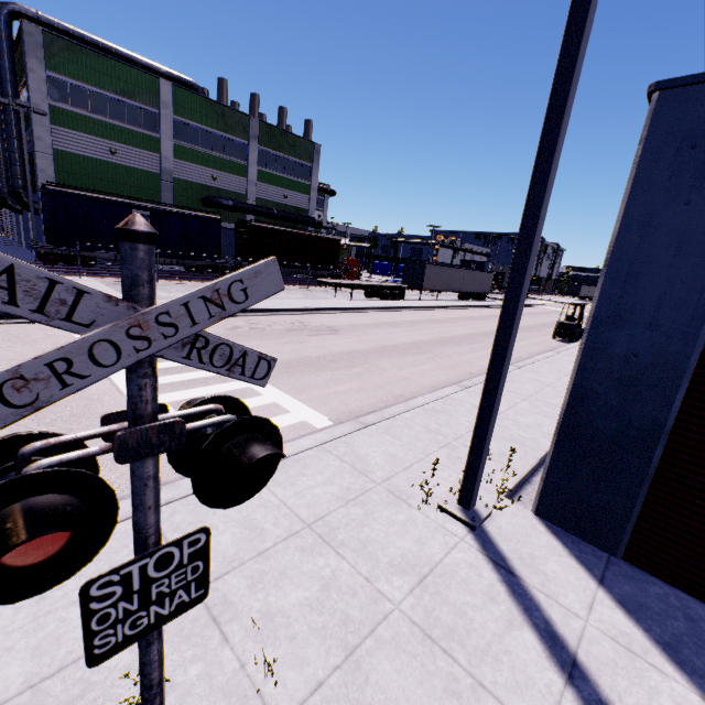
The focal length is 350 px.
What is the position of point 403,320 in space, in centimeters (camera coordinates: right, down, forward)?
(315, -200, 2167)

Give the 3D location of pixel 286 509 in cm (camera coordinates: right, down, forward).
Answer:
(-78, 186, 419)

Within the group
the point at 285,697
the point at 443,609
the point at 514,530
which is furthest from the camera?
the point at 514,530

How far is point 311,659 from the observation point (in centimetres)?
267

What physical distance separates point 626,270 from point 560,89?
191cm

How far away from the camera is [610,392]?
3.94 meters

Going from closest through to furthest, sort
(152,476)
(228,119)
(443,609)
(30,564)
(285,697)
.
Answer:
1. (30,564)
2. (152,476)
3. (285,697)
4. (443,609)
5. (228,119)

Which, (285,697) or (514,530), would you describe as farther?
(514,530)

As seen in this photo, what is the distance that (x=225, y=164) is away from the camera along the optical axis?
3338cm

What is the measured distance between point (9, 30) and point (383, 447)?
3577cm

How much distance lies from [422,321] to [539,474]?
16787 mm

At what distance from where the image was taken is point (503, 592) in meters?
3.45

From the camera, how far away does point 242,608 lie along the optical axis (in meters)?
2.98

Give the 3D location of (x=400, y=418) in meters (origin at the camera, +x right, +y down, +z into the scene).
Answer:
(0.96, 1.32, 7.08)

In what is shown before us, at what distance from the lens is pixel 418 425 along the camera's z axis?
6.84 metres

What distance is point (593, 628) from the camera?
10.5 ft

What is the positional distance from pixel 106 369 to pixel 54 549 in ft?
1.88

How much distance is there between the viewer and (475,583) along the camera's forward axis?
138 inches

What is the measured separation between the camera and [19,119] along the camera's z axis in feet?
78.4

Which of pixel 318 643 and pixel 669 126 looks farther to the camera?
pixel 669 126

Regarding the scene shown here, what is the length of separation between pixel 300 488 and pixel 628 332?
422cm

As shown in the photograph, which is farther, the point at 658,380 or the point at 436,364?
the point at 436,364

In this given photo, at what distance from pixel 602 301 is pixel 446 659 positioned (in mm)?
3779
